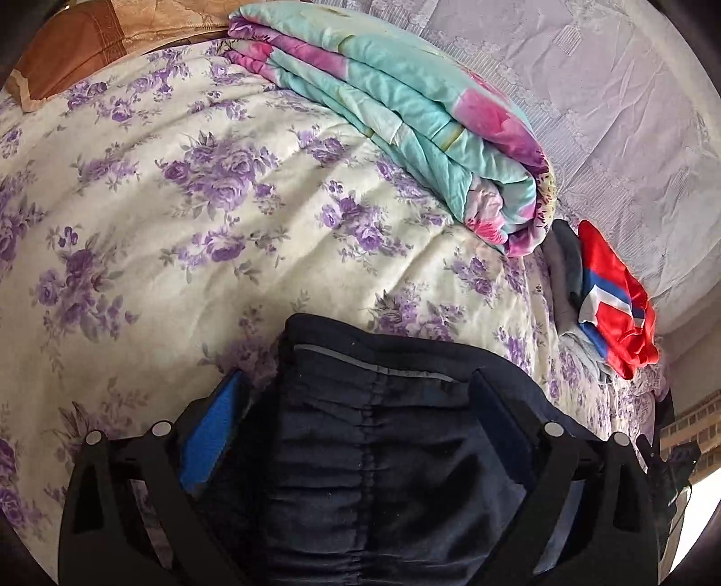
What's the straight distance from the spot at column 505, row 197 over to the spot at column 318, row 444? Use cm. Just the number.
25.0

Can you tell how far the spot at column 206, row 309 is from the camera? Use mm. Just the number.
102

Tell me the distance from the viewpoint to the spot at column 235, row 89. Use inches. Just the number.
6.8

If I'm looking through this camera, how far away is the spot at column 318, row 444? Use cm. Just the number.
8.9

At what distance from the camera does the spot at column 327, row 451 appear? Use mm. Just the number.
89

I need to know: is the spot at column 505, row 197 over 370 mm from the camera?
Nope.

